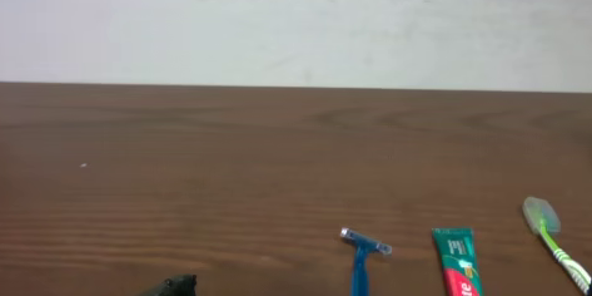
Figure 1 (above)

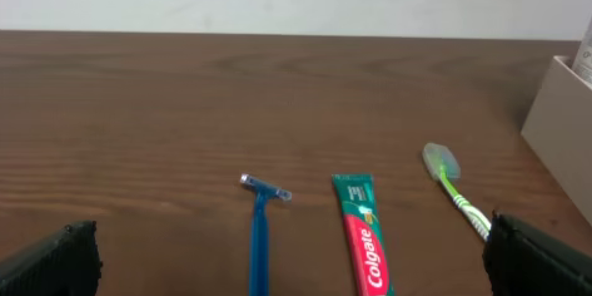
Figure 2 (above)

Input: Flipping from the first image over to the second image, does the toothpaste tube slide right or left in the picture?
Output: Left.
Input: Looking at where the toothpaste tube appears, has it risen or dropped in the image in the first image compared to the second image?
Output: Dropped.
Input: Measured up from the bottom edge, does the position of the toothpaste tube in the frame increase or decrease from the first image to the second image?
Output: Increase.
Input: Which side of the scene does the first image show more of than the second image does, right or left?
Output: Left.
